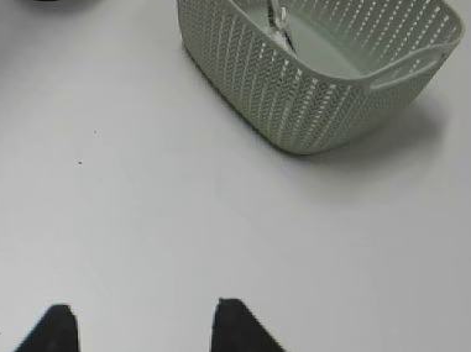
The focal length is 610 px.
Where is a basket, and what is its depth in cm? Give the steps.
Pixel: (376, 33)
Edges: (188, 52), (450, 52)
Apparent size = 450 - 188 = 262 px
Actual size ≈ 19.5 cm
Depth = focal length * actual size / apparent size = 610 * 19.5 / 262 = 45.4 cm
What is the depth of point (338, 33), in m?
0.536
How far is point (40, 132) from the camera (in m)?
0.461
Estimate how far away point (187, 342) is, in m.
0.368
